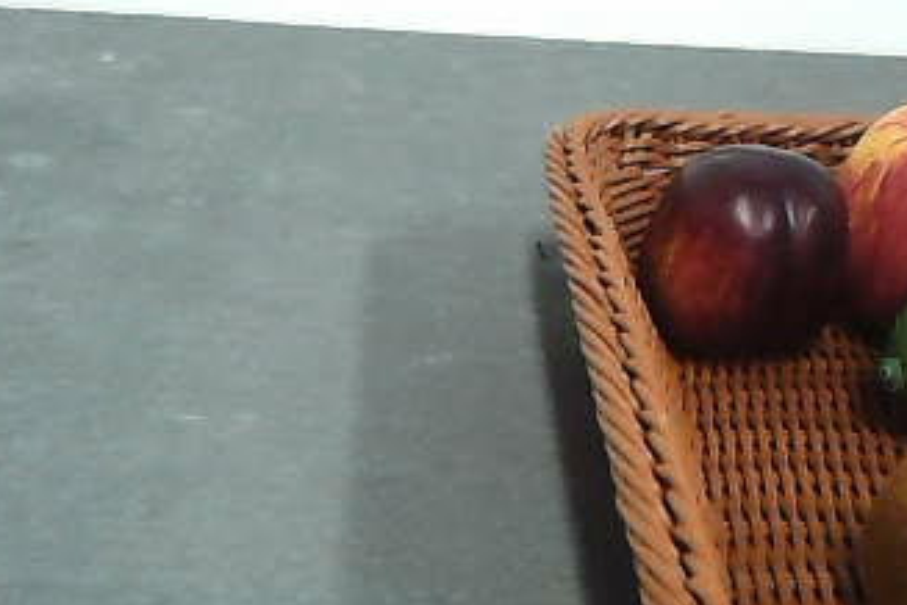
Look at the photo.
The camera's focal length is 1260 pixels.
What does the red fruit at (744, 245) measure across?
around 6.0 cm
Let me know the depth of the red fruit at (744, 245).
around 36.5 cm
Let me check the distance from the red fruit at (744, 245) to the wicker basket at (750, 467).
around 6.6 cm
